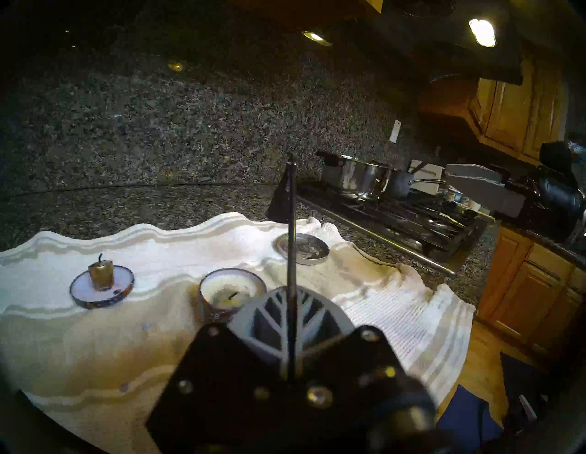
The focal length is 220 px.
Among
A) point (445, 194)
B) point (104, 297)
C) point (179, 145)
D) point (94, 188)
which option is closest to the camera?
point (104, 297)

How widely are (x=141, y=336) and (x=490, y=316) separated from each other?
2.227 m

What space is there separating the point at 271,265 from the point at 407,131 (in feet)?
4.164

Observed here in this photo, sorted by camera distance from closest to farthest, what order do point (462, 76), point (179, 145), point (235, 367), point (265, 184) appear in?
point (235, 367) < point (179, 145) < point (265, 184) < point (462, 76)

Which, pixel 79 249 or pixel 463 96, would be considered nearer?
pixel 79 249

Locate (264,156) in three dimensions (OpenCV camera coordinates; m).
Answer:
(-0.082, -0.212, 0.675)

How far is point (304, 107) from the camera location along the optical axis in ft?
2.270

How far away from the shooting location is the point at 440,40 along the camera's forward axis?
2.206 feet

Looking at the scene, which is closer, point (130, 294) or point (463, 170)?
point (130, 294)

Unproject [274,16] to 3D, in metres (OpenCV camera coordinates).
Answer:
(-0.044, -0.528, 0.480)

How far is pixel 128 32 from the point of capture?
33.1cm

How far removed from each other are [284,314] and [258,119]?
24.40 inches

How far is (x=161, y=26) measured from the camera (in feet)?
1.196

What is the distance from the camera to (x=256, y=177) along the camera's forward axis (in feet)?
2.249

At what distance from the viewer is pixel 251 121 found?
23.53 inches

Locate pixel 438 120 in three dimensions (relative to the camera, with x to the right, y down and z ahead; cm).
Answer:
(86.1, -62.4, 118.9)

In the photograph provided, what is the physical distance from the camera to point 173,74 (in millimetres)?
431

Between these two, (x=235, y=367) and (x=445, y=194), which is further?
(x=445, y=194)

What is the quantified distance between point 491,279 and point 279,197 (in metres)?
2.002

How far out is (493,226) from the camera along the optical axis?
895mm

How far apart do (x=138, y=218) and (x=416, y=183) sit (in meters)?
1.340

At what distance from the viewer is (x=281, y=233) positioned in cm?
38.9

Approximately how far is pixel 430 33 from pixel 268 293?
1.061 meters
